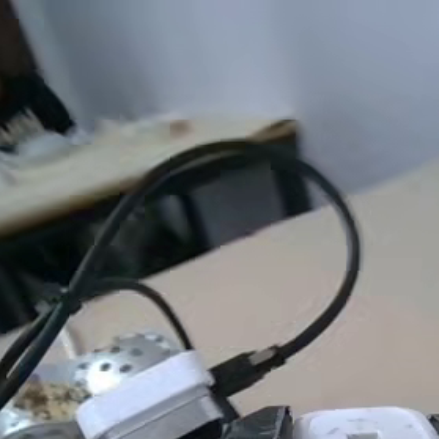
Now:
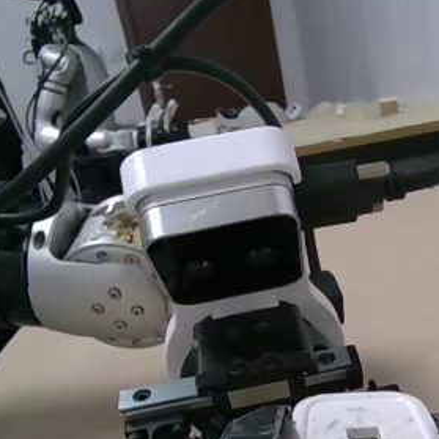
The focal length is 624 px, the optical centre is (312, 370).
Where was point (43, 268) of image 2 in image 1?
out of view
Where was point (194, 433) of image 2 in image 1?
out of view
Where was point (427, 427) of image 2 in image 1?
on the gripper
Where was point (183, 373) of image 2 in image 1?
out of view
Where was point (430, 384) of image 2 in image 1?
out of view
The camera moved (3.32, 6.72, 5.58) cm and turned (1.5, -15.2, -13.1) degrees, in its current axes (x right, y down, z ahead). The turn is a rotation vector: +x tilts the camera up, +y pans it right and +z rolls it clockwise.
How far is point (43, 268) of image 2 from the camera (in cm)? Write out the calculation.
Match in image 1: out of view, so can't triangulate
Estimated depth ≈ 27.0 cm
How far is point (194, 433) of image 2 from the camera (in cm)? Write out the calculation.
Match in image 1: out of view, so can't triangulate
Estimated depth ≈ 20.3 cm
